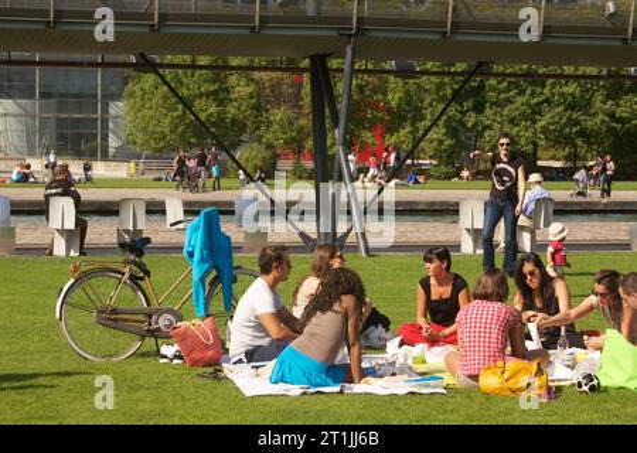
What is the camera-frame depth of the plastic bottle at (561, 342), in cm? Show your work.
Edge pixels: (565, 326), (560, 362)
Physical size across the view ≈ 31.9 cm
Size in the image = √((565 − 560)² + (362 − 326)²) = 36 px
Focal length ≈ 1530 px
Depth = focal length × physical size / size in the image = 1530 × 31.9 / 36 = 1355.8 cm
